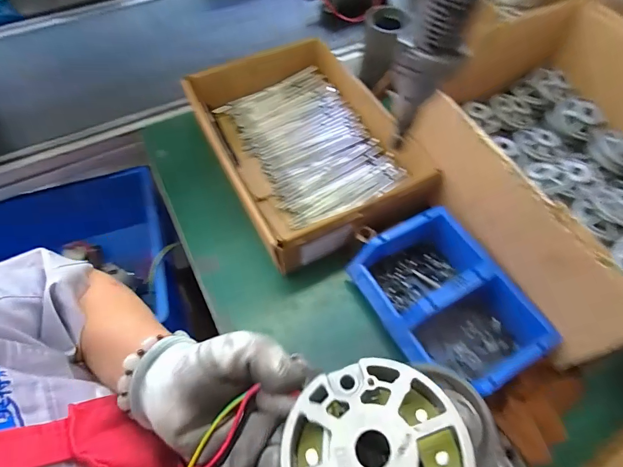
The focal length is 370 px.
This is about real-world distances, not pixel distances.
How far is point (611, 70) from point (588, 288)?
1.504 feet

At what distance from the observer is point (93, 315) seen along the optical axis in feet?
1.023

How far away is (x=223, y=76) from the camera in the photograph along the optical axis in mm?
644

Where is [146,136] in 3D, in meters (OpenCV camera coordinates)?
(-0.322, -0.189, 0.713)

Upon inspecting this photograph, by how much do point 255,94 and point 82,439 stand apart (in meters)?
0.600

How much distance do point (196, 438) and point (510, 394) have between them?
0.379 meters

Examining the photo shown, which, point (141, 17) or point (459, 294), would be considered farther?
point (141, 17)

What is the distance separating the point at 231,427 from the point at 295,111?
55.1 centimetres

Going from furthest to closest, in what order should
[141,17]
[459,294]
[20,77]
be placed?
[141,17]
[20,77]
[459,294]

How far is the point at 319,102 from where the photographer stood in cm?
66.5

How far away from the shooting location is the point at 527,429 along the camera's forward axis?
1.287ft

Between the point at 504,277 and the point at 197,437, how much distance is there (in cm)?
38.7

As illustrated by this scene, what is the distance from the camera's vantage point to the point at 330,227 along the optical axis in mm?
471

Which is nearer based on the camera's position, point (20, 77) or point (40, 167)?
point (40, 167)

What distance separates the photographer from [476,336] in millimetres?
478

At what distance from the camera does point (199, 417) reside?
22.6 centimetres

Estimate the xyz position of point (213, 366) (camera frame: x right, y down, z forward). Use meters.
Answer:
(-0.058, 0.079, 0.217)

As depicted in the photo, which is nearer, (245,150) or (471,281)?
(471,281)

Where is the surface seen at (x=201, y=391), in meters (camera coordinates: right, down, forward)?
(-0.066, 0.095, 0.220)

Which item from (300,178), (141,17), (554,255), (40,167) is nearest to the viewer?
(554,255)

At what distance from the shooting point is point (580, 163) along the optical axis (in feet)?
1.953

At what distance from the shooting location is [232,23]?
91.1cm

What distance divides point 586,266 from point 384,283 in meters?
0.230
